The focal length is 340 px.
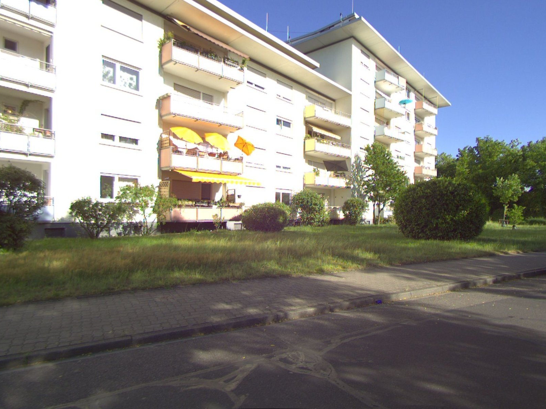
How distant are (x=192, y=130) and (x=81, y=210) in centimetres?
744

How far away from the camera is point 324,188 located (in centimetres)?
3227

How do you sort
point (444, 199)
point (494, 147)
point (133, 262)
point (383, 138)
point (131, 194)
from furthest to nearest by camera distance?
point (494, 147) → point (383, 138) → point (131, 194) → point (444, 199) → point (133, 262)

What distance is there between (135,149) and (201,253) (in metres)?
11.8

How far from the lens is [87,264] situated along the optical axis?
668cm

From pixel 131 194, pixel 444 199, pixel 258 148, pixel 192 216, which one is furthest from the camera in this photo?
pixel 258 148

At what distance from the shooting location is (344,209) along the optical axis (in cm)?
2834

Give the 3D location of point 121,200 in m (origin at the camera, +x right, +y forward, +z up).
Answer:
(-7.68, 17.06, 0.17)

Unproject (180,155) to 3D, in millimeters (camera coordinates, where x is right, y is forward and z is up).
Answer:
(-5037, 18300, 2543)

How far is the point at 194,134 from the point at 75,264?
1285cm

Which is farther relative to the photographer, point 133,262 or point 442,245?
point 442,245

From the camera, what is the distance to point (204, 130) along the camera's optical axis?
2151cm

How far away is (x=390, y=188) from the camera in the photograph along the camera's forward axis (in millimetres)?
31304

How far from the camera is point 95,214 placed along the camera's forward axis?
44.0ft

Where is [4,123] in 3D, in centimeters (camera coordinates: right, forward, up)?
(-1164, 1454, 335)

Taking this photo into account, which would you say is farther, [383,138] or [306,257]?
[383,138]

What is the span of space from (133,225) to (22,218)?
26.0ft

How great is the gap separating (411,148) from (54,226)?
137ft

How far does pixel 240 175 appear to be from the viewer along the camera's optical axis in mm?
20476

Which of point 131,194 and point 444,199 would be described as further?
point 131,194

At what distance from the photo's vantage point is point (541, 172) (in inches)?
1629

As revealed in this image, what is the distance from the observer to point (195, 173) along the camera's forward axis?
17.5 meters

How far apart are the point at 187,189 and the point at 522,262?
16786 millimetres
